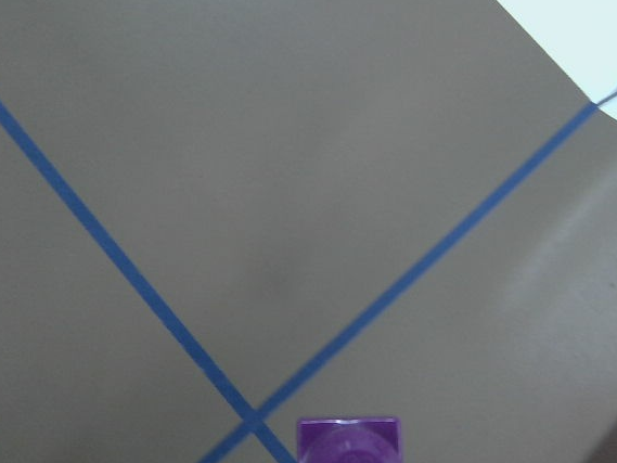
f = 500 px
What is the depth value of the spot at (444, 351), in centimeters?
Around 40 cm.
I wonder if the spot at (10, 450) is further away from the camera than the spot at (320, 81).
no
So how far away from us is the spot at (454, 387) in this picture, in centimeters?
It's roughly 40 cm from the lens.
Say the depth of the spot at (434, 278). Give it in centimeters.
41 cm or so.
Distance of the spot at (79, 324) from the lens, in centimeters?
Roughly 36 cm.
At what distance from the camera does the spot at (496, 388) appear, in centimeters?
About 40 cm from the camera.
Give the 3D distance separating the spot at (320, 81) and the spot at (79, 324). Give it in centimeters.
27 cm or so.
